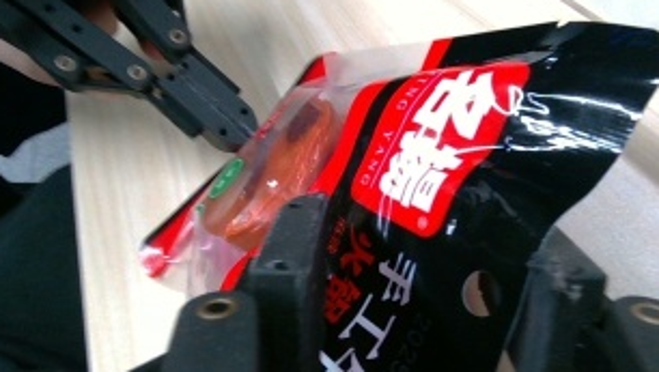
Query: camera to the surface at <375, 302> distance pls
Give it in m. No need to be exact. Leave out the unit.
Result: 0.08
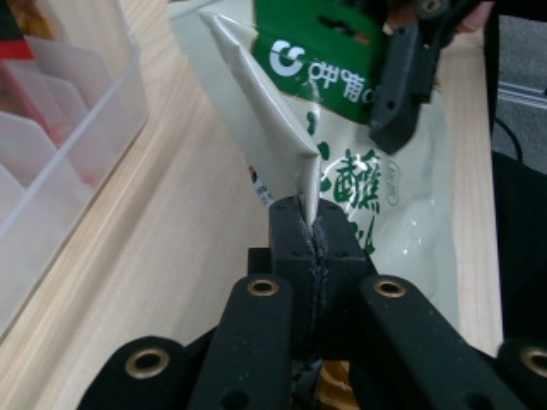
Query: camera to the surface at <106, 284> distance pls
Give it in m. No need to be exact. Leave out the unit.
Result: 0.19
